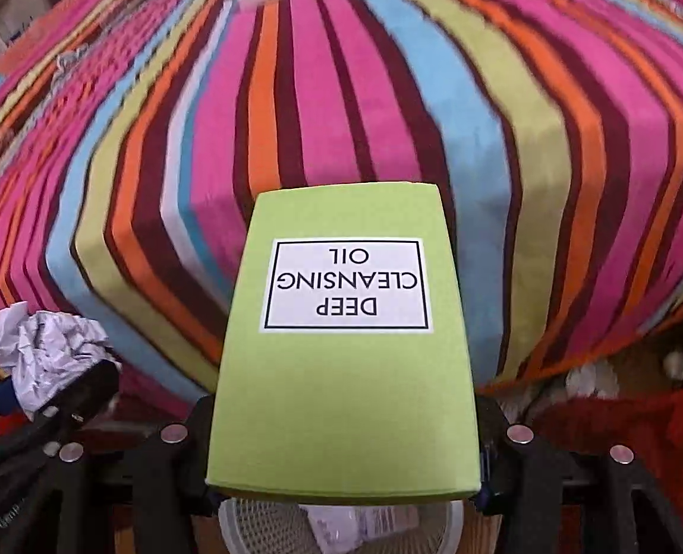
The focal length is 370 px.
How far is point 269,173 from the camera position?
0.168 m

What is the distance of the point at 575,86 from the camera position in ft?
0.488

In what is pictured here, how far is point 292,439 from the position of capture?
0.066 m

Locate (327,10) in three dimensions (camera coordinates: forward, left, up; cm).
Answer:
(25.1, 1.3, 22.7)

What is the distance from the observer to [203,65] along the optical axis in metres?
0.249

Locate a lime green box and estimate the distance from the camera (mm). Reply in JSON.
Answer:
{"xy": [345, 385], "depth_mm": 71}

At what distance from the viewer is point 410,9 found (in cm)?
22.1

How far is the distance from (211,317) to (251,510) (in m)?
0.290

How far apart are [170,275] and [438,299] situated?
0.520ft

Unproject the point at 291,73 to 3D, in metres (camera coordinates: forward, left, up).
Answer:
(0.198, 0.031, 0.125)

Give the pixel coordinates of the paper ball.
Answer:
(45,349)

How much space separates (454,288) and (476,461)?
0.040 meters

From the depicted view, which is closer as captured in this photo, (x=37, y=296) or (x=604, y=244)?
(x=604, y=244)

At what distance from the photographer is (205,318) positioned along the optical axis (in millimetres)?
212

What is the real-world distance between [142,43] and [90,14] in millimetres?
498

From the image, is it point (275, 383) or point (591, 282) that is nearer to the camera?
point (275, 383)

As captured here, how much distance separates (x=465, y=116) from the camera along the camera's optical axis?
156 mm

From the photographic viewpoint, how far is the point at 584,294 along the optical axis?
0.213 meters

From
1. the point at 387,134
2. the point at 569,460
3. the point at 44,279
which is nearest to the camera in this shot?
the point at 569,460
